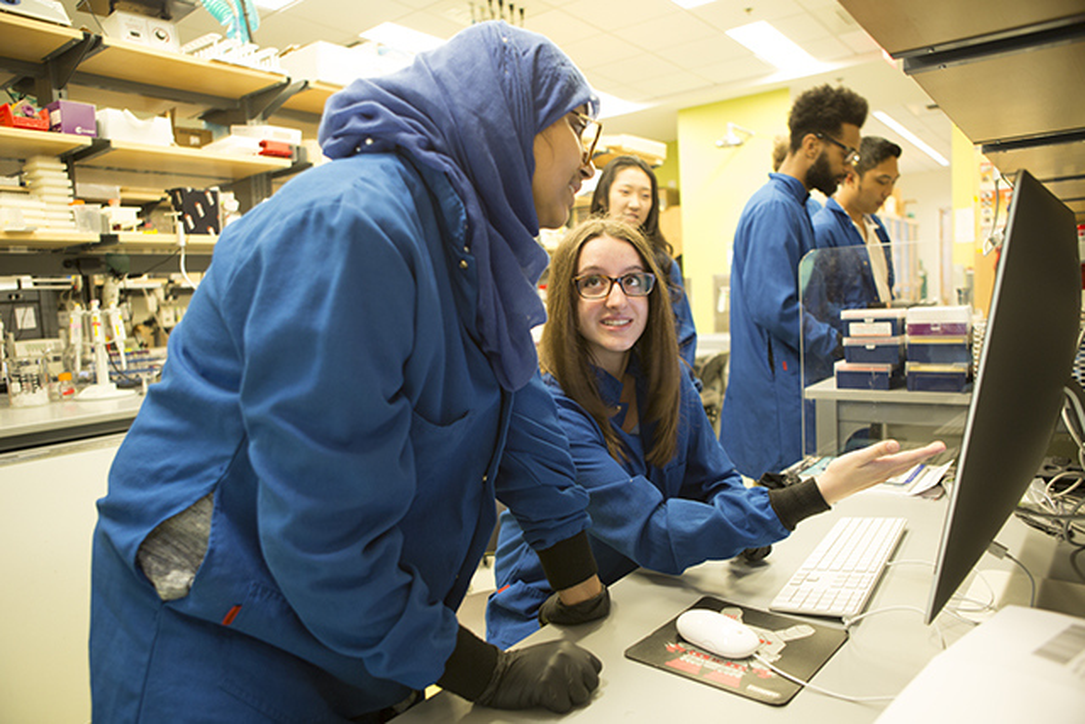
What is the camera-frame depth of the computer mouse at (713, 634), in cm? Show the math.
Edges: (678, 617), (757, 651)
Actual span across the line of sight ≈ 10.7 cm
Span in pixels = √((757 - 678)² + (651 - 617)²) = 86 px
Focal length ≈ 700 px
Depth = focal length × actual span / span in pixels = 700 × 10.7 / 86 = 87.1 cm
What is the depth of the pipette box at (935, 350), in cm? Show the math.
Edges: (906, 349), (970, 348)
Actual span across the line of sight ≈ 16.6 cm
Span in pixels = √((970 - 906)² + (349 - 348)²) = 64 px
Depth = focal length × actual span / span in pixels = 700 × 16.6 / 64 = 181.6 cm
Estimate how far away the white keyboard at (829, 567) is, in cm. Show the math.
Edges: (770, 608), (904, 519)
Actual span across the line of sight ≈ 25.0 cm
Span in pixels = √((904 - 770)² + (608 - 519)²) = 161 px
Depth = focal length × actual span / span in pixels = 700 × 25.0 / 161 = 108.7 cm
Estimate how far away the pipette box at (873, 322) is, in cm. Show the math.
Edges: (841, 322), (905, 322)
Actual span across the line of sight ≈ 17.7 cm
Span in pixels = 905 - 841 = 64 px
Depth = focal length × actual span / span in pixels = 700 × 17.7 / 64 = 193.6 cm
